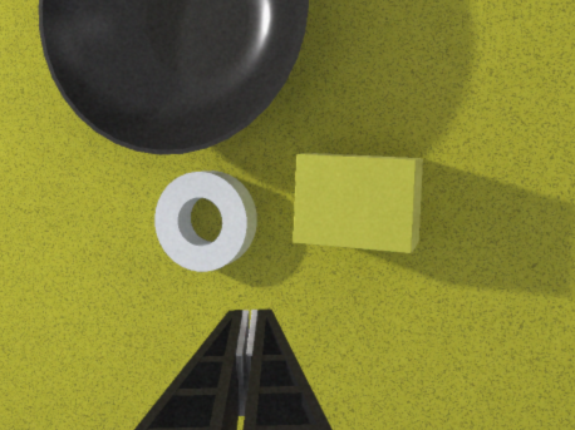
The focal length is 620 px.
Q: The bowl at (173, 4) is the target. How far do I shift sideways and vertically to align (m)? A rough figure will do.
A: 0.07 meters left / 0.07 meters up
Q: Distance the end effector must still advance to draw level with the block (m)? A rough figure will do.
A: roughly 0.21 meters
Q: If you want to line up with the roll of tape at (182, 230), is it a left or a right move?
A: left
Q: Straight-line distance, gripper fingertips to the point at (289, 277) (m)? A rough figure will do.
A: roughly 0.28 meters
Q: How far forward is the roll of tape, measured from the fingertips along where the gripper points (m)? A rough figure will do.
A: roughly 0.27 meters
